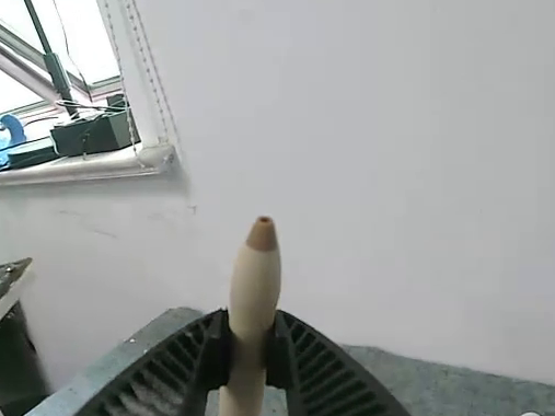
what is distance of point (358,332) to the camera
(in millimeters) Around 625mm.
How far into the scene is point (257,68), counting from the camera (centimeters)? Roughly 55.3cm.
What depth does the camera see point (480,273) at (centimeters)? It's 49.5cm away.
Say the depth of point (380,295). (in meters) Depth: 0.576m.
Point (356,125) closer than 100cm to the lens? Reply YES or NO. YES
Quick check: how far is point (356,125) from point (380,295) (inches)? 8.0in or so.
